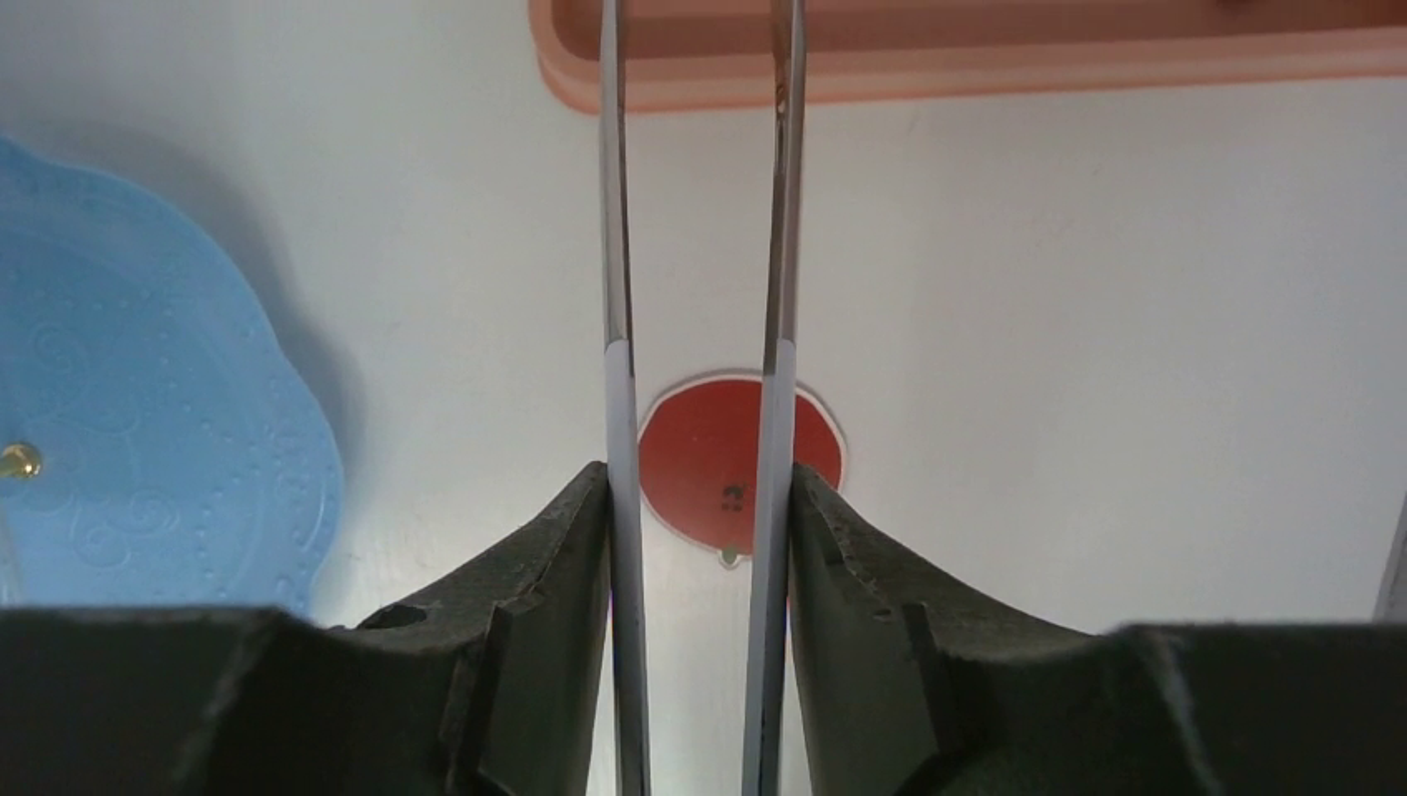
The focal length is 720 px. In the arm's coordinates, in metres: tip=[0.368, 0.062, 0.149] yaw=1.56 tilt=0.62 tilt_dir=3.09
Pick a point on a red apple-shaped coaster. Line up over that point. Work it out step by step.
Red apple-shaped coaster: at (705, 415)
Going straight down, the gripper lands at: (693, 345)
Gap right in the image ≈ 0.005 m
Gap up in the image ≈ -0.028 m
Image right, in the arm's axes = (cos(yaw), sin(yaw)) = (cos(1.56), sin(1.56)) = (0.011, 1.000)
Image up, in the arm's axes = (-sin(yaw), cos(yaw)) = (-1.000, 0.011)
Move = gap right × image right + gap up × image up = 0.005 × (0.011, 1.000) + (-0.028) × (-1.000, 0.011) = (0.028, 0.005) m
Target = tip + move = (0.368, 0.062) + (0.028, 0.005) = (0.396, 0.067) m
Length of the move = √(0.028² + 0.005²) = 0.028 m
Lined up already (within 0.02 m)? 0.028 ≥ 0.02, so no
